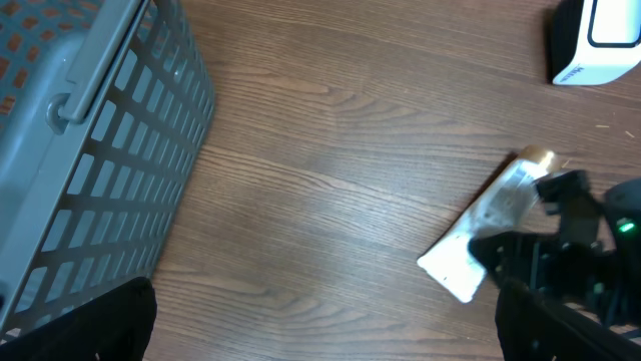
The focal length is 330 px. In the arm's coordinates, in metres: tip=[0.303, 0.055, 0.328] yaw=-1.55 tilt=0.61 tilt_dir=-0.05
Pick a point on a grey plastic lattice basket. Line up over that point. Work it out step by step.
Grey plastic lattice basket: pixel (107, 88)
Going straight down, the gripper lands at: (309, 246)
Gap right in the picture ≈ -0.123 m
Gap up in the picture ≈ 0.101 m
Picture right, in the arm's axes = (cos(yaw), sin(yaw)) = (cos(-1.55), sin(-1.55)) = (0.021, -1.000)
Picture up, in the arm's axes = (-sin(yaw), cos(yaw)) = (1.000, 0.021)
Move = gap right × picture right + gap up × picture up = -0.123 × (0.021, -1.000) + 0.101 × (1.000, 0.021) = (0.098, 0.125) m
Target = tip + move = (0.303, 0.055) + (0.098, 0.125) = (0.401, 0.180) m
Distance to move = √(0.098² + 0.125²) = 0.159 m
Already lined up (within 0.02 m)? 0.159 ≥ 0.02, so no
